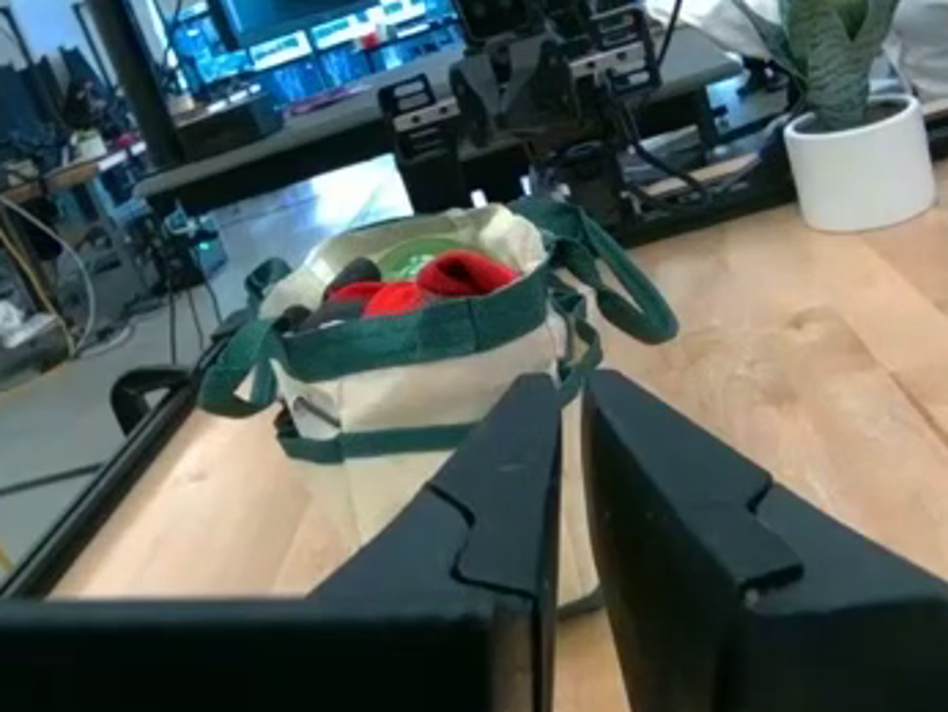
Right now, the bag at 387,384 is 217 millimetres from the gripper tips.
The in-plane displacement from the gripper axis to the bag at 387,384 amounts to 42 millimetres to the left and 100 millimetres down.
